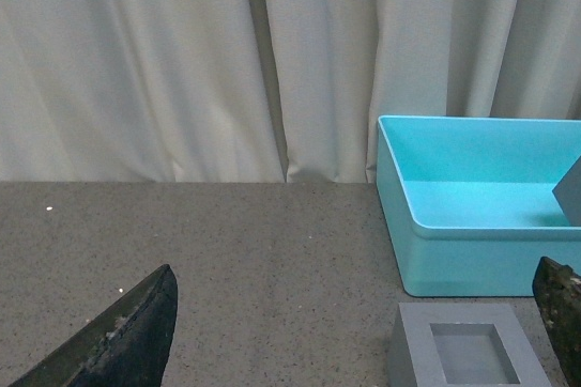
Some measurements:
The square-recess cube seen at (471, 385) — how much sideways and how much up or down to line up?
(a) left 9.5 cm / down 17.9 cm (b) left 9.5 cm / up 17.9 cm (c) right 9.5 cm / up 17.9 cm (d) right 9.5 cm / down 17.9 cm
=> (d) right 9.5 cm / down 17.9 cm
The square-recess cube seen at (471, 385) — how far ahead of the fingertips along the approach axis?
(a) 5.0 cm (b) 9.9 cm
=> (b) 9.9 cm
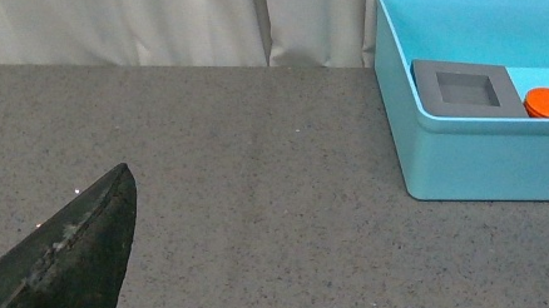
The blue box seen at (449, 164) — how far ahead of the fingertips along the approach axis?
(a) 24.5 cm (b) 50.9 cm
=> (a) 24.5 cm
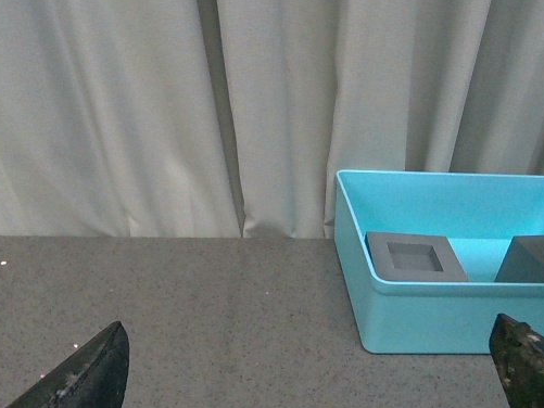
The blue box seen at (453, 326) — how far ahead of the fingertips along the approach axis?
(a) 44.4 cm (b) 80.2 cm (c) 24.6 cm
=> (c) 24.6 cm
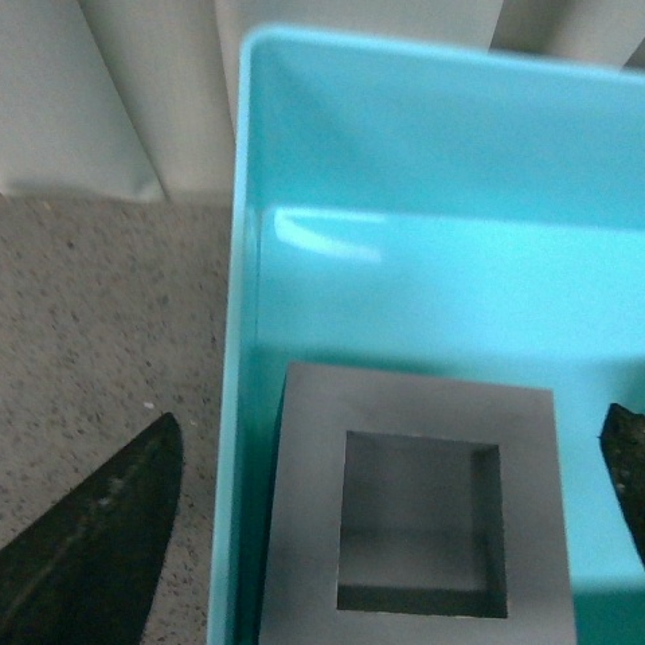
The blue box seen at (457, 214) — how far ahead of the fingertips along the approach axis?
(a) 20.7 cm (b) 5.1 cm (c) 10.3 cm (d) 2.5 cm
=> (a) 20.7 cm
